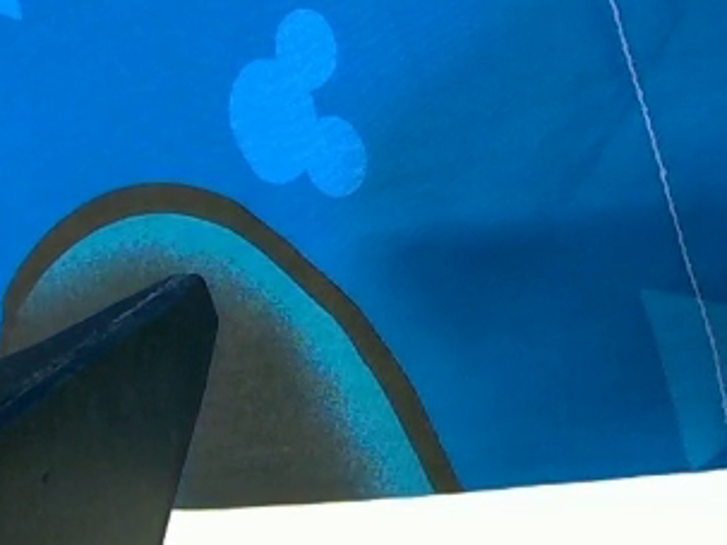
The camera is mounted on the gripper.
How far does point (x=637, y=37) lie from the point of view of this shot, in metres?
0.144 m.
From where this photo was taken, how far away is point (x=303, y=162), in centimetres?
Approximately 18.7 cm.
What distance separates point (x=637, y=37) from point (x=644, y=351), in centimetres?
About 5.2 cm, straight-line.
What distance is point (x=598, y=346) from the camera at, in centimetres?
Maybe 16.2 cm.
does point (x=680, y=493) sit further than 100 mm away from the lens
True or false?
True
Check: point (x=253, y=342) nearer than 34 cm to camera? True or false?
True
